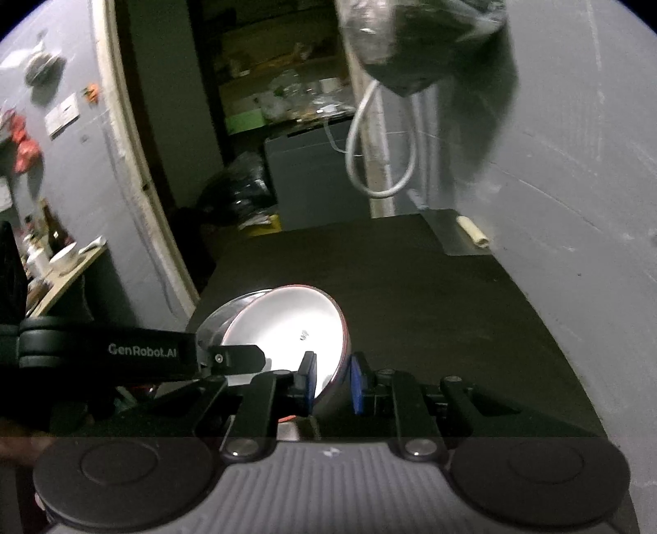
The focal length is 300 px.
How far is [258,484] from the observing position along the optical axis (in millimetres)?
43

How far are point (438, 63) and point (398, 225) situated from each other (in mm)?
320

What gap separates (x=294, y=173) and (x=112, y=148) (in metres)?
0.72

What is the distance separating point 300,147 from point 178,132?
1025 mm

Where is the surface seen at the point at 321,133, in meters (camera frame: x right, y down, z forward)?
(-0.047, -0.590, 1.094)

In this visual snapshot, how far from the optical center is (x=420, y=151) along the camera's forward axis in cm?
72.1

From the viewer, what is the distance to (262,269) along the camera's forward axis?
20.58 inches

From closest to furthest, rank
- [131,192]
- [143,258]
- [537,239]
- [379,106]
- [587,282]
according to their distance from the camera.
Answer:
[587,282], [537,239], [379,106], [131,192], [143,258]

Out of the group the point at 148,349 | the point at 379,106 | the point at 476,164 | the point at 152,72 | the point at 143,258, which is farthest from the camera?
the point at 152,72

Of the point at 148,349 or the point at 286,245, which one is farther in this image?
the point at 286,245

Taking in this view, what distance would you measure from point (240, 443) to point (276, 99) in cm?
212.7

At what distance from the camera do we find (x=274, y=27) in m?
1.43

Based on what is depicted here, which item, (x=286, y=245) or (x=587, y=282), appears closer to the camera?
(x=587, y=282)

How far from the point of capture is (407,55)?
0.31 m

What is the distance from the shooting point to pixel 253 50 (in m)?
1.52

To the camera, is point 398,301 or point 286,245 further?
point 286,245

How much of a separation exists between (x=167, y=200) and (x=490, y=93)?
1014 millimetres

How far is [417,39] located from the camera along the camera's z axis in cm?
27.8

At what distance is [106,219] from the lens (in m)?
0.83

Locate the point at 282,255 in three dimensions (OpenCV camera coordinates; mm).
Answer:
(-94, -51, 549)

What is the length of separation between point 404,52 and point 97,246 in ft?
3.67

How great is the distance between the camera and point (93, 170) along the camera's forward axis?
726 millimetres

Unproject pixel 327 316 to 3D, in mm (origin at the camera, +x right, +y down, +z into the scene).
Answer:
(-4, 19, 175)
